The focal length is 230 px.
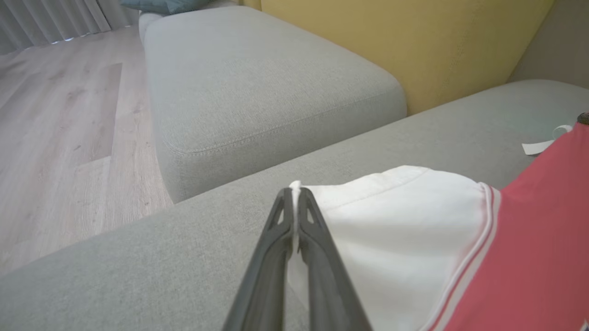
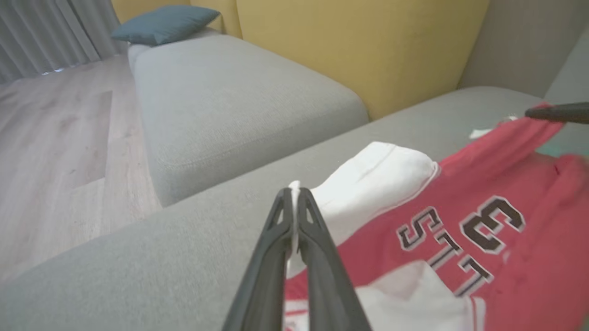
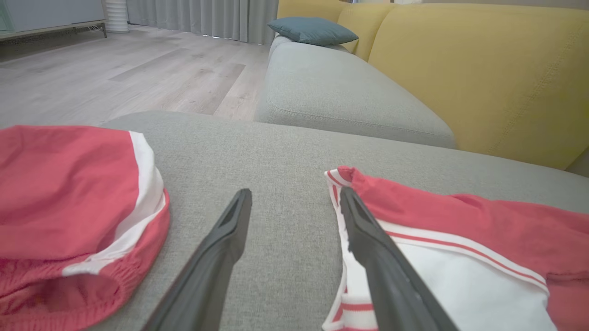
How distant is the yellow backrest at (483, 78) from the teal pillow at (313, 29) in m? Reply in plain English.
I'd say 1.15 m.
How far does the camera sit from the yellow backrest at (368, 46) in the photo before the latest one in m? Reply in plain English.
Close to 0.59 m.
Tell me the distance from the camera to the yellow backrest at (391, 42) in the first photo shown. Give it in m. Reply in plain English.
Estimated at 0.56 m.
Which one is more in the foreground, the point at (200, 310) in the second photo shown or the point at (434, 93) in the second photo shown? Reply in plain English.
It looks like the point at (200, 310) in the second photo shown is nearer.
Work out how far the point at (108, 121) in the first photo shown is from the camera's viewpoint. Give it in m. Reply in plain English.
Roughly 1.08 m from the viewpoint.
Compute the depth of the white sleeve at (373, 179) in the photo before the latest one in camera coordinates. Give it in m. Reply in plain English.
It's 0.14 m away.
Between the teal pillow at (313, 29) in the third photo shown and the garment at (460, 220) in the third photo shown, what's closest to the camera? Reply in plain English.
The garment is the nearer one.
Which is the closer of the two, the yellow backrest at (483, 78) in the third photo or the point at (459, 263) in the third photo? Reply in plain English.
The point at (459, 263) in the third photo is nearer the lens.
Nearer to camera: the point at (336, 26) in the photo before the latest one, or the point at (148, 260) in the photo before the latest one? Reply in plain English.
The point at (148, 260) in the photo before the latest one is nearer the lens.
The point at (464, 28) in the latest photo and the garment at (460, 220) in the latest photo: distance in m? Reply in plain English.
I'd say 0.82 m.
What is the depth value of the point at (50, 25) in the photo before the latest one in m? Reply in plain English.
It's roughly 2.18 m from the lens.
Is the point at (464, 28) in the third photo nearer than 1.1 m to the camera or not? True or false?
true
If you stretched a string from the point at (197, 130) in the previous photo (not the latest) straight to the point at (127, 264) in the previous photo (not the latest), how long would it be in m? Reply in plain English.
About 0.31 m, straight-line.
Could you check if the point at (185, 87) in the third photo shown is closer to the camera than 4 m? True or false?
true
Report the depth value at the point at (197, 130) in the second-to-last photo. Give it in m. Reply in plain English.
The camera is 0.48 m from the point at (197, 130) in the second-to-last photo.
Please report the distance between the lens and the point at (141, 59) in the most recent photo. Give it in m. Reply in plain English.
Close to 1.78 m.
